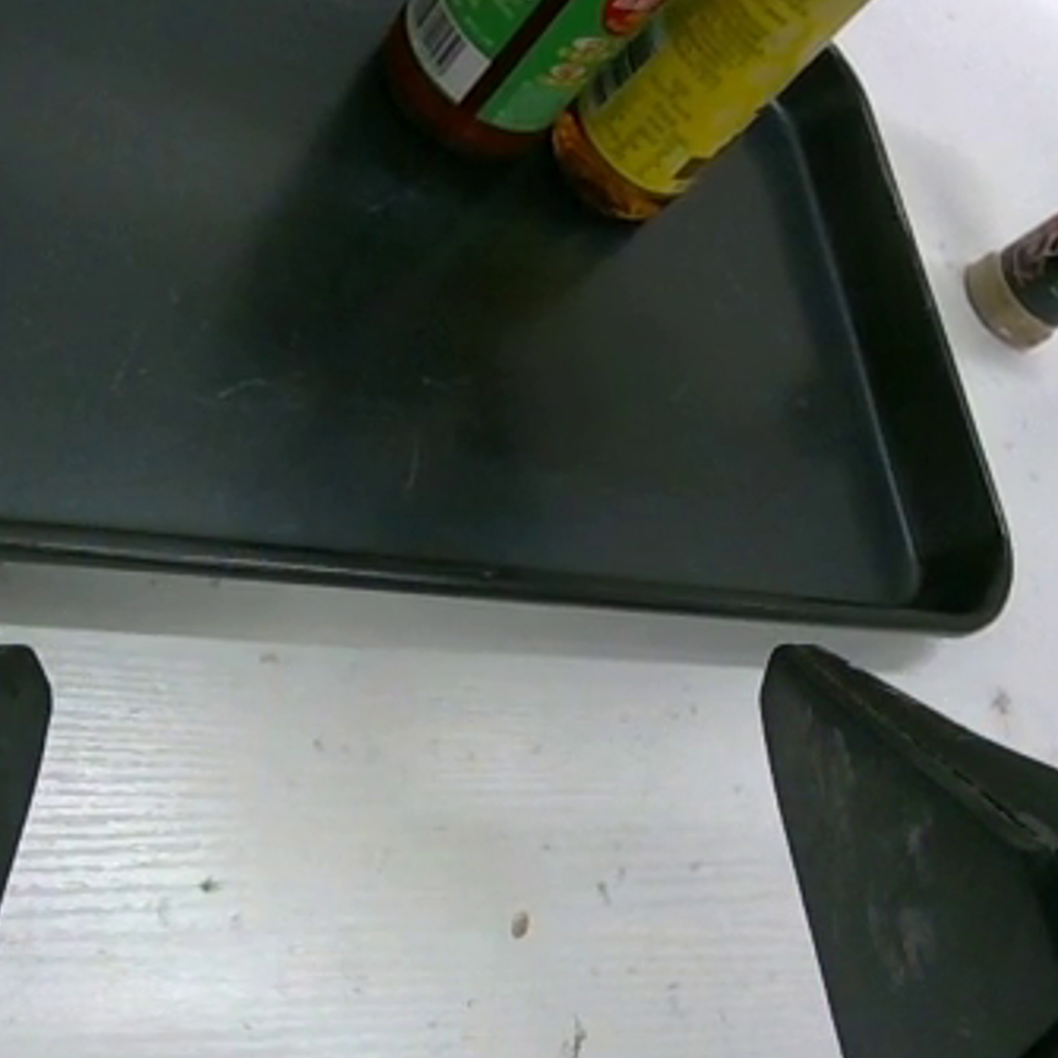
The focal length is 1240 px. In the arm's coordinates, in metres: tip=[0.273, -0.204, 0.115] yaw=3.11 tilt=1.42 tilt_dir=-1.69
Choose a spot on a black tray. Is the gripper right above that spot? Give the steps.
Black tray: at (121, 285)
Where the gripper would land: (118, 863)
Gap right in the picture ~ -0.018 m
Gap up in the picture ~ 0.125 m
Picture right, in the arm's axes = (cos(yaw), sin(yaw)) = (cos(3.11), sin(3.11)) = (-1.000, 0.032)
Picture up, in the arm's axes = (-sin(yaw), cos(yaw)) = (-0.032, -1.000)
Move = gap right * picture right + gap up * picture up = -0.018 * (-1.000, 0.032) + 0.125 * (-0.032, -1.000) = (0.014, -0.126) m
Goal = tip + move = (0.273, -0.204) + (0.014, -0.126) = (0.287, -0.330) m
Length of the move = sqrt(0.014**2 + (-0.126)**2) = 0.127 m
Lined up (within 0.02 m)? 0.127 >= 0.02, so no
